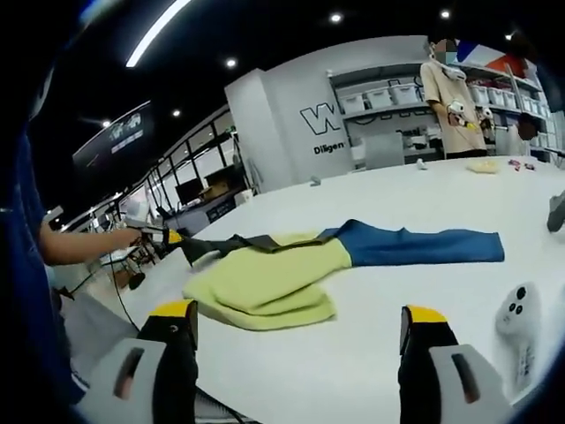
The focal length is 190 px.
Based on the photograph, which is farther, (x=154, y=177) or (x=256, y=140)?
(x=154, y=177)

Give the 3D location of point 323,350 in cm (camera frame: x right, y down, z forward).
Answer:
(3.6, 15.6, 18.6)

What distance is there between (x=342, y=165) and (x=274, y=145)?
1077mm

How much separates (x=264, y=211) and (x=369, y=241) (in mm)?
613

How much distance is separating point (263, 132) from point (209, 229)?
7.254 ft

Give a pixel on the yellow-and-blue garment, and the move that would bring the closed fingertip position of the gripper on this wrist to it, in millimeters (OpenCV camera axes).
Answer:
(274,278), offset (-49, 55, 224)

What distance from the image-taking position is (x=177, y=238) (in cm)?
46.2

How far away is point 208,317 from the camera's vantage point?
293mm

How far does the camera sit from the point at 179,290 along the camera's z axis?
41.3cm

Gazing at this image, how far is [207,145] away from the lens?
386.9 centimetres

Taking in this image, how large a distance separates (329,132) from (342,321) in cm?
280.1

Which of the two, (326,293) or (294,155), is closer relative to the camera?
(326,293)

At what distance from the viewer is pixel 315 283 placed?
31.2cm

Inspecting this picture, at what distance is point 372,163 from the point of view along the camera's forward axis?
183.8 centimetres

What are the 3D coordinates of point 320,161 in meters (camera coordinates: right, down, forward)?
(0.411, -0.949, 2.791)

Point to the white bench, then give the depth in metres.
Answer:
(371,353), 0.159 metres

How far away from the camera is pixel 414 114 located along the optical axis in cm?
194.3

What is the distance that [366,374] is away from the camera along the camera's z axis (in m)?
0.14

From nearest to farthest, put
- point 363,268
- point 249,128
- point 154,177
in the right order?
point 363,268, point 249,128, point 154,177
